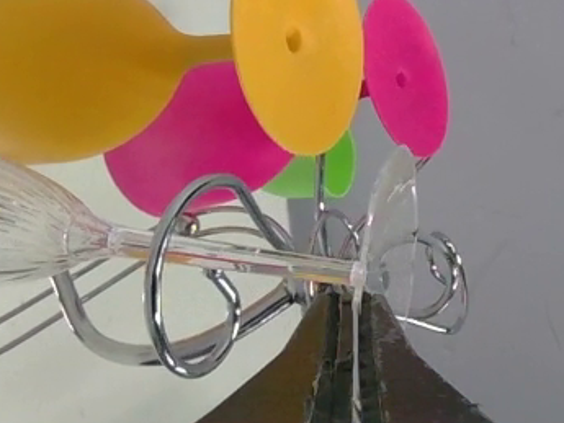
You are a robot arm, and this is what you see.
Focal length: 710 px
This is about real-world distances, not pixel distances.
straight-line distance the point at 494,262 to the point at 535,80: 9.0 in
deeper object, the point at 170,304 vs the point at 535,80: the point at 535,80
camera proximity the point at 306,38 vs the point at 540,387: the point at 306,38
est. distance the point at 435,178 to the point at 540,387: 11.8 in
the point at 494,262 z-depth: 34.3 in
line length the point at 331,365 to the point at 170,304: 24.3 in
